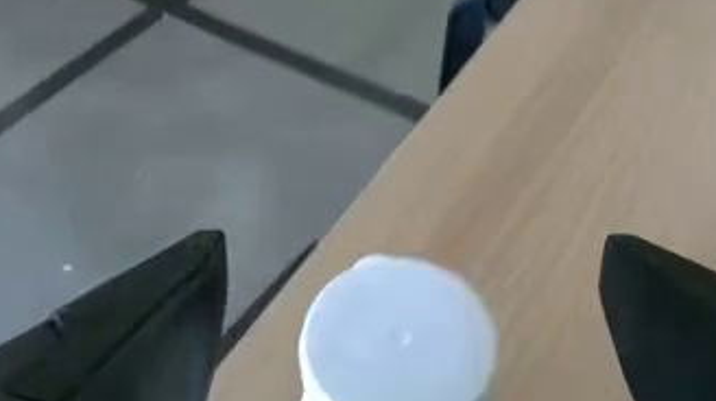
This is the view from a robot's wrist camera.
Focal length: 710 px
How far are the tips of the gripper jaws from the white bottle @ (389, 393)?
Estimated at 3.7 centimeters.
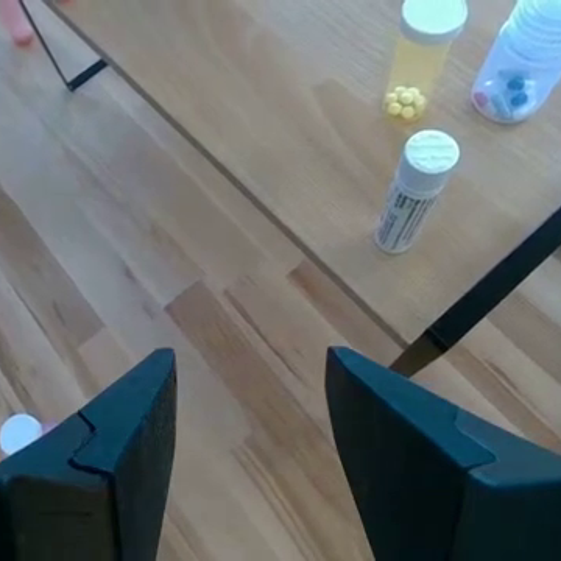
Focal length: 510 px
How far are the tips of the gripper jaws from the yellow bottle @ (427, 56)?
Estimated at 18.6 centimeters.
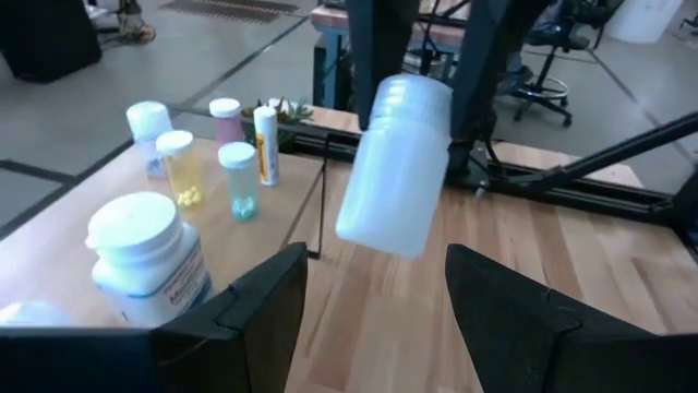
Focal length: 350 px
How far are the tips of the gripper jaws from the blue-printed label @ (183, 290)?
Estimated at 13.7 centimeters.
